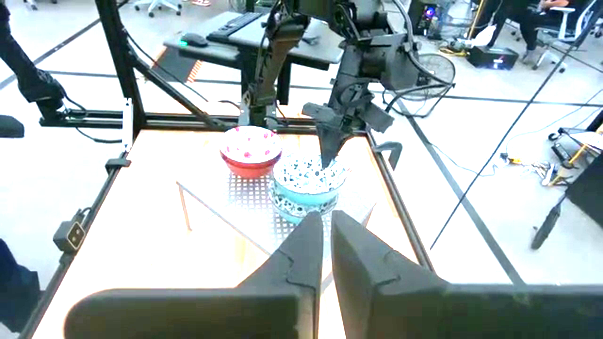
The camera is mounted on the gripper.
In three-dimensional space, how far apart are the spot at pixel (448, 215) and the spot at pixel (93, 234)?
~6.3 feet

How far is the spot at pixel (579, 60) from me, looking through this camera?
~14.2 feet

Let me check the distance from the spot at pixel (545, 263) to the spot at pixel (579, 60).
~13.9 feet

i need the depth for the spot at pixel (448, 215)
~6.4 feet

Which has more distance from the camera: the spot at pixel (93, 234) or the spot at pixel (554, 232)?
the spot at pixel (554, 232)

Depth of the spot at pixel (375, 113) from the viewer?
~1.6 feet

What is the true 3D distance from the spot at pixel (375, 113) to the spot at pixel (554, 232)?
~7.0 feet

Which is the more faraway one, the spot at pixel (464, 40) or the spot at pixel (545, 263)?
the spot at pixel (464, 40)

